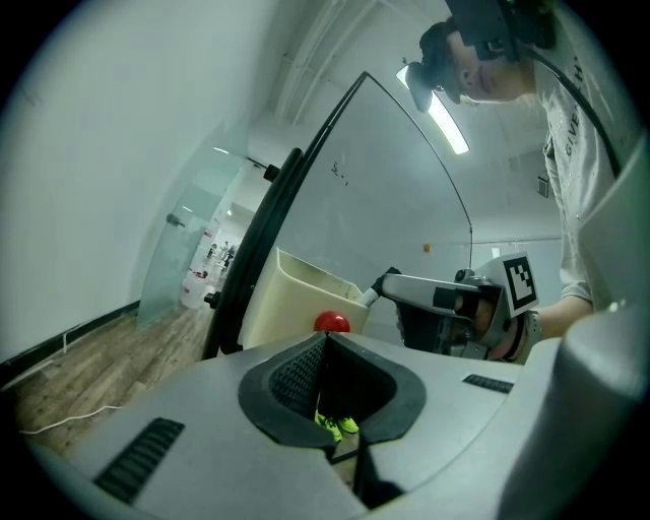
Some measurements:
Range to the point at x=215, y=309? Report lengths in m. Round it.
0.18m
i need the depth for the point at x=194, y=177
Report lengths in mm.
1228mm
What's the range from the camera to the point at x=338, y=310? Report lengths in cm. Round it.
15cm
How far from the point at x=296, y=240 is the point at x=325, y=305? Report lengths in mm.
121mm
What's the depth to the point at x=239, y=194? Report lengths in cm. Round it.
241cm
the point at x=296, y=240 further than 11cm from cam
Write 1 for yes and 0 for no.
1
